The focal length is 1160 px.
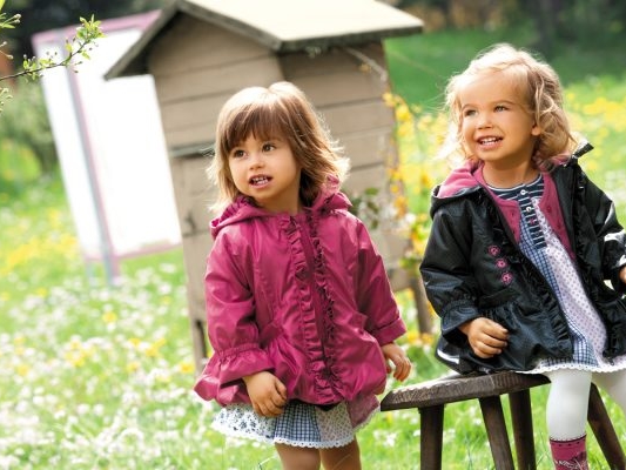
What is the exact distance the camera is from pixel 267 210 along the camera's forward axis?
9.28 feet

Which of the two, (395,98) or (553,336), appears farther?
(395,98)

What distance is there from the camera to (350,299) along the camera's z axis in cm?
280

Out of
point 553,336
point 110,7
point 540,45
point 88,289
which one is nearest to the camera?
point 553,336

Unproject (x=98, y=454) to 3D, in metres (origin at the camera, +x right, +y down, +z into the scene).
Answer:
(-0.73, 0.74, 3.93)

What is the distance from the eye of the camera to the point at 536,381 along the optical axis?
2.68 m

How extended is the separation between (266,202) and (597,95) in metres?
12.1

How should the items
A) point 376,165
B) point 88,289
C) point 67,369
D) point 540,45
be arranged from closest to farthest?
1. point 376,165
2. point 67,369
3. point 88,289
4. point 540,45

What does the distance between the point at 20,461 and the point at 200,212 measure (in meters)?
1.23

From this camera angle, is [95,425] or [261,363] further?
[95,425]

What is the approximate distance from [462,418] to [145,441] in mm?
1126

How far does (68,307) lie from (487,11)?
19.1m

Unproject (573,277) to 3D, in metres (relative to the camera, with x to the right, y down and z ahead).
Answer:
(0.61, 0.10, 2.73)

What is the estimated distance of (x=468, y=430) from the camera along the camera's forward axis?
385cm

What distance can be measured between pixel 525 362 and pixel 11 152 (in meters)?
16.0

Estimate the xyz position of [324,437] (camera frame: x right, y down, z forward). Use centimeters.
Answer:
(3, 49, 277)

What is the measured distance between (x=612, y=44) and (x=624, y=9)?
668mm

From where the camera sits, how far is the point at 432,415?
110 inches

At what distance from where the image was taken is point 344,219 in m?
2.87

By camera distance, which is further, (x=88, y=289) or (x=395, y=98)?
(x=88, y=289)

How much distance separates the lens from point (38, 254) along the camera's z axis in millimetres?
11524

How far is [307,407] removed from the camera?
2.77 metres

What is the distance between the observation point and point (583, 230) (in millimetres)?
2759
